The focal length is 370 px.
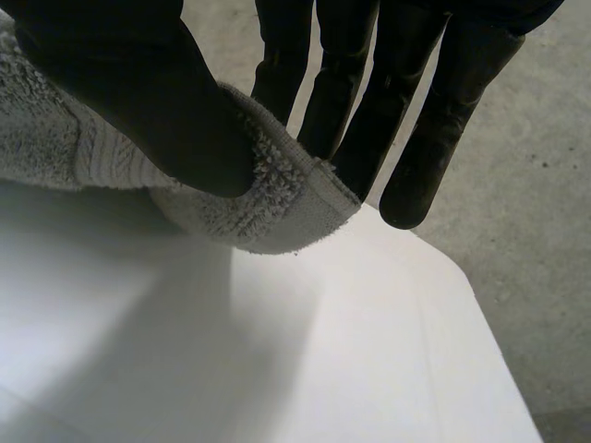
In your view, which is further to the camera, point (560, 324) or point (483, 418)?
point (560, 324)

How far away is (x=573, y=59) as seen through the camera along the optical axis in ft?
1.70

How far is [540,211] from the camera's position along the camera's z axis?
0.60m

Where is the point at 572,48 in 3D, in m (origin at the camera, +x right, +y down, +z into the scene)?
(0.399, -0.243, 0.515)

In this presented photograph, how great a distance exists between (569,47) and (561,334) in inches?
19.69

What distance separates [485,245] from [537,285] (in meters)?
0.12

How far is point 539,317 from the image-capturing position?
2.199ft

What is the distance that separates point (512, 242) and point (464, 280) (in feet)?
0.40

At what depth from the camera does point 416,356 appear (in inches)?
12.80

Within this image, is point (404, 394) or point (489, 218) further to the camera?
point (489, 218)

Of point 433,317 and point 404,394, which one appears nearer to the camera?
point 404,394

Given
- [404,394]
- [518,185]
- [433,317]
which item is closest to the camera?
[404,394]

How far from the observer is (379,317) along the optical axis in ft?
1.14

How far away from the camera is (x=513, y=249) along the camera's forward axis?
0.64m

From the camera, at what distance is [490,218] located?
2.044 feet

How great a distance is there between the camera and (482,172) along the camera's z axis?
0.60 m

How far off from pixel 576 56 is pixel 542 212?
0.24 m

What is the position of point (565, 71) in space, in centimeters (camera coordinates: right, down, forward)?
(39.9, -21.5, 52.6)

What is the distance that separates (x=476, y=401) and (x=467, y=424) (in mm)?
44

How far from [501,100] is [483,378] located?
0.41 metres

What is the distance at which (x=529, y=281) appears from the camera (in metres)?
0.65

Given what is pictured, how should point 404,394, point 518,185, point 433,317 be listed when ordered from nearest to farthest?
point 404,394 < point 433,317 < point 518,185

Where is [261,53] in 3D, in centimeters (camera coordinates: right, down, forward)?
(-5.1, -27.4, 60.3)
